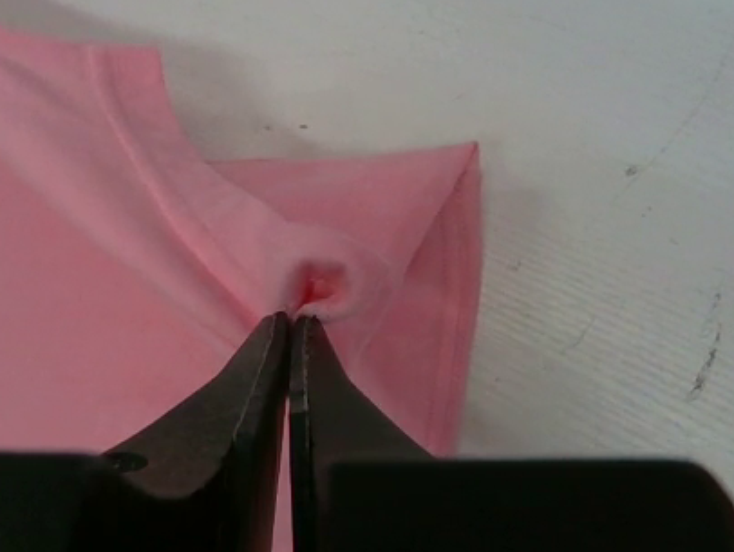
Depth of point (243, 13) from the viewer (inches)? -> 11.6 in
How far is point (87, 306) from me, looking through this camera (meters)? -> 0.291 m
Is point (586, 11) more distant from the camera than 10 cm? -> Yes
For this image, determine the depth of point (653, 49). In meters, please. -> 0.254 m
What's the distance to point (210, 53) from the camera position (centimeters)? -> 29.6 cm
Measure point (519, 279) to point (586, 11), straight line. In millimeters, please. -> 102 mm
